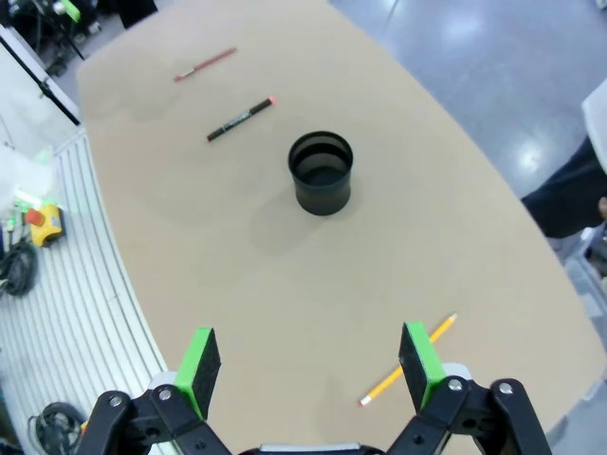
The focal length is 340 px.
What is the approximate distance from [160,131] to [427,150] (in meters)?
0.473

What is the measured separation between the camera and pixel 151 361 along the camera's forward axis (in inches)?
23.51

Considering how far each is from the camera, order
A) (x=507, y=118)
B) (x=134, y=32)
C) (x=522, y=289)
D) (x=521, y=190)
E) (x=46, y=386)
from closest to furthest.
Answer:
(x=522, y=289) < (x=46, y=386) < (x=134, y=32) < (x=521, y=190) < (x=507, y=118)

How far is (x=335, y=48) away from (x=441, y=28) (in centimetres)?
177.6

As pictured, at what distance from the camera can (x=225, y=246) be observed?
0.505 meters

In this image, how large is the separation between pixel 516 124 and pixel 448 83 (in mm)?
446

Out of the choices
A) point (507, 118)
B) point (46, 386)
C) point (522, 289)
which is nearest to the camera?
point (522, 289)

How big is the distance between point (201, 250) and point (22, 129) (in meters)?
1.800

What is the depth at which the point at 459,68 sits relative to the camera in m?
1.712

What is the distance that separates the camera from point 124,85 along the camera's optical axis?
0.637 m

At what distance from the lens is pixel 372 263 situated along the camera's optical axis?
0.477 m

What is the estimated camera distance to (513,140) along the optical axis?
5.044 feet

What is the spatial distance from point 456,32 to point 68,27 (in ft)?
9.827

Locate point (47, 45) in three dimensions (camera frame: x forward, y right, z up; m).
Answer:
(2.214, -2.414, 1.807)

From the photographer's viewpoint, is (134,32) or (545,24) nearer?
(134,32)

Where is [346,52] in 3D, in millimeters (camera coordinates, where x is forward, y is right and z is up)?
(598, 83, 356)

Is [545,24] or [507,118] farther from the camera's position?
[545,24]

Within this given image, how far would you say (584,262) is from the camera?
1125 millimetres

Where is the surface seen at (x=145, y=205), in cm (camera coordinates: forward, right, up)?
(54.0, -26.8, 5.3)

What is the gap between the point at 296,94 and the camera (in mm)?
576

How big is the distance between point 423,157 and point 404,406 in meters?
0.374

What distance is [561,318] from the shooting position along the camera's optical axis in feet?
1.380

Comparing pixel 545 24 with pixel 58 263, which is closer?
pixel 58 263
